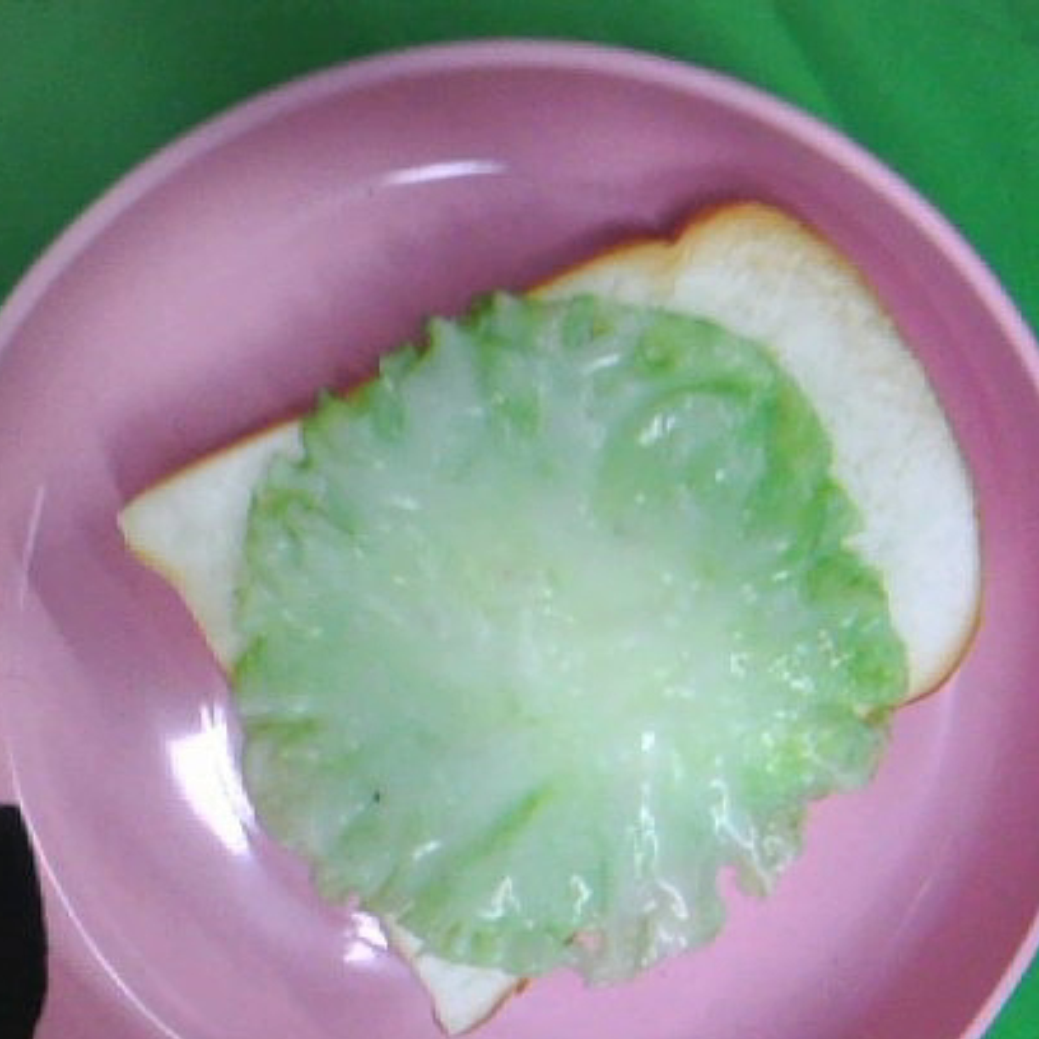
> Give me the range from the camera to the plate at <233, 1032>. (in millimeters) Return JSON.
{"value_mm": 228}
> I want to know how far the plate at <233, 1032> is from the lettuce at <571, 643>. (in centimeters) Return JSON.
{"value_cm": 9.5}
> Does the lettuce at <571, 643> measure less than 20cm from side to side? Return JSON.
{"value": true}
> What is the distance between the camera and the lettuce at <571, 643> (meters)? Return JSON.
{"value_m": 0.212}
